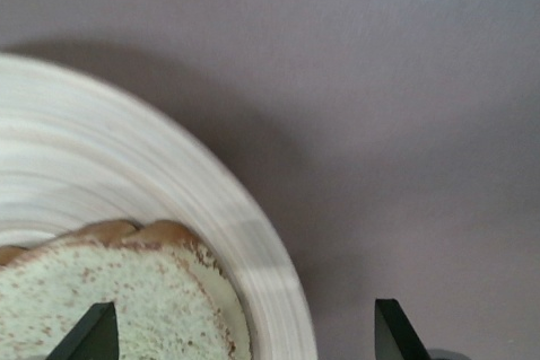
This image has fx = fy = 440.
Is the fingertip distance to the bread at column 12, row 299 shorter than 20 cm? Yes or no? Yes.
Give the two-axis move, ignoring depth, that centers the gripper on the plate at column 32, row 150. To center the plate at column 32, row 150 on the tool axis, the gripper moves 10.1 cm left and 5.5 cm up.
Report the distance the plate at column 32, row 150 lies ahead of the fingertips along the gripper's heading. Moving straight along its axis, the tool tip reaches the level of the plate at column 32, row 150 after 4.5 cm.
